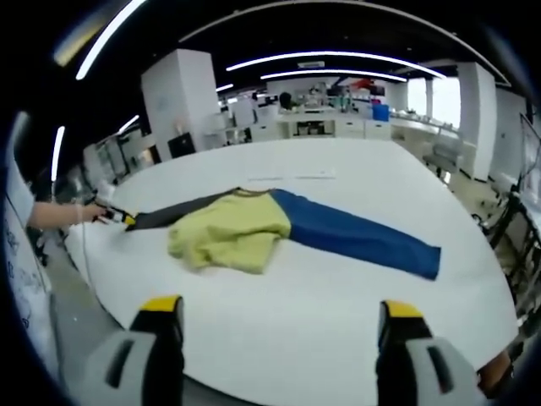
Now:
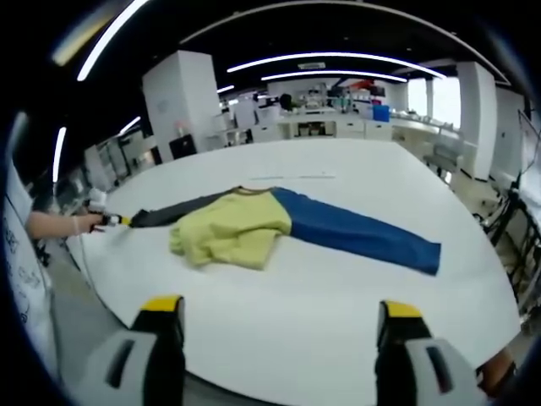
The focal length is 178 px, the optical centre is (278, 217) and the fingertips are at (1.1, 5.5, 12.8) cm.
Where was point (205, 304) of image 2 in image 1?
[204, 307]
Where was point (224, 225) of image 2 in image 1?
[222, 227]
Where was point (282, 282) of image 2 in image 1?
[281, 286]
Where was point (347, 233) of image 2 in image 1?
[347, 237]
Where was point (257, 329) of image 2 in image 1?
[256, 333]
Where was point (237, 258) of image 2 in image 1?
[236, 262]
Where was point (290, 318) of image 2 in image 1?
[289, 323]
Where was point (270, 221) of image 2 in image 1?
[269, 224]
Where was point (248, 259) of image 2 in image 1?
[247, 262]
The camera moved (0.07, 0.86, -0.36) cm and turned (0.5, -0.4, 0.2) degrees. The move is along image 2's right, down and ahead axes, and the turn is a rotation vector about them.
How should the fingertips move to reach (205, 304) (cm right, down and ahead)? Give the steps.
In image 1: (204, 307)
Lens distortion: too large to triangulate
Estimated depth ≈ 25.0 cm
Right of the camera ≈ -11.9 cm
Down from the camera ≈ 14.2 cm
Offset = (right, down, depth) - fingertips = (-11.9, 14.2, 25.0) - (1.1, 5.5, 12.8) = (-13.0, 8.7, 12.2) cm
Between the fingers? no
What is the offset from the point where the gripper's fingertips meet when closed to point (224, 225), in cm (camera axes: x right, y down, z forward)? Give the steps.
In image 1: (222, 227)
Lens distortion: small
Corrected for the turn = (222, 227) rotated by (-0.5, 0.4, -0.2) degrees = (223, 229)
Parallax in y = 229 - 225 = 4 px, too small to triangulate
Estimated depth ≈ 34.2 cm
Right of the camera ≈ -10.7 cm
Down from the camera ≈ 1.6 cm
Offset = (right, down, depth) - fingertips = (-10.7, 1.6, 34.2) - (1.1, 5.5, 12.8) = (-11.8, -3.9, 21.4) cm
Between the fingers? no
